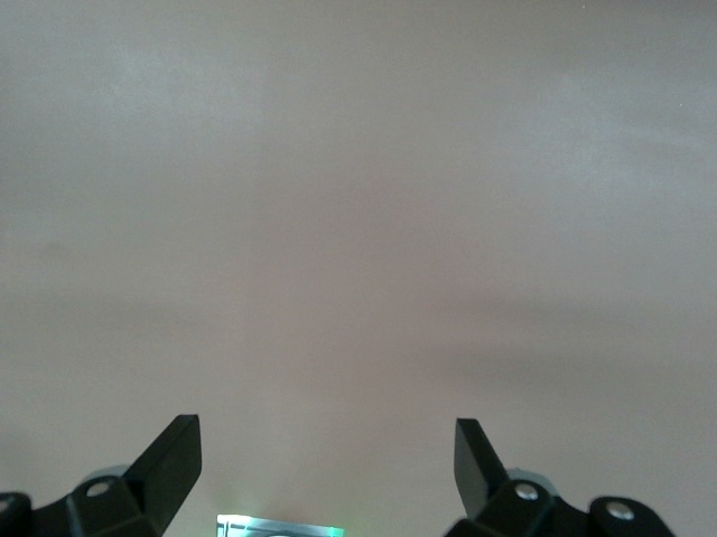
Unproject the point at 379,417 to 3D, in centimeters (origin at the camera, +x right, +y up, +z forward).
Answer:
(2.6, -21.2, 62.1)

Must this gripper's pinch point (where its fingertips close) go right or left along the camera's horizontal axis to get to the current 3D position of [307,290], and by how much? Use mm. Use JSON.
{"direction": "left", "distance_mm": 61}

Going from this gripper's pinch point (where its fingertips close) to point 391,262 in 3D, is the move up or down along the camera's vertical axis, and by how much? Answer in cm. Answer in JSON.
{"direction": "up", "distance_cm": 7.0}

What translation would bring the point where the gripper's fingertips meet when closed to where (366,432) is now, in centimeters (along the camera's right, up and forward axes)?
(1.9, -17.5, 46.2)

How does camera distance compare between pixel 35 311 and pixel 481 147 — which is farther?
pixel 35 311

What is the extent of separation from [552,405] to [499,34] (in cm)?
50.0

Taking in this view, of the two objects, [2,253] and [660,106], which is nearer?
[660,106]

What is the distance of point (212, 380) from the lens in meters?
0.609

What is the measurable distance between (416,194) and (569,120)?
21.0cm

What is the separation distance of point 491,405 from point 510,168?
330 millimetres

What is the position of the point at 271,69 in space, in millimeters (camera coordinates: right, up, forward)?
(-109, 244, 523)

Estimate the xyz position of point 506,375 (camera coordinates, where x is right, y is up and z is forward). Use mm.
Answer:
(204, -148, 607)

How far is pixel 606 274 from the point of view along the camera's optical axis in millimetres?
576

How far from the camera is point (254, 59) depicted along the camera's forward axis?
20.52 inches

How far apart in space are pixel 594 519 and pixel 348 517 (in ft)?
2.136

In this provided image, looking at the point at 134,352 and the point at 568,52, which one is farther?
the point at 134,352

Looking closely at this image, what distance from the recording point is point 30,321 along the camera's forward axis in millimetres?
591

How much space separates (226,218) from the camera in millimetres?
562

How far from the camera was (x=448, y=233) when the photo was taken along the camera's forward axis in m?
0.565

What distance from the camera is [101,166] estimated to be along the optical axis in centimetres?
54.8

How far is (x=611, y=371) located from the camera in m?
0.605

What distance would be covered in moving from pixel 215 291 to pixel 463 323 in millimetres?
338

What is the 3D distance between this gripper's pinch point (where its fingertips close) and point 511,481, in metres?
0.072

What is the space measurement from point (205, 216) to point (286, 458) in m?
0.366

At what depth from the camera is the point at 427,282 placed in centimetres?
57.9
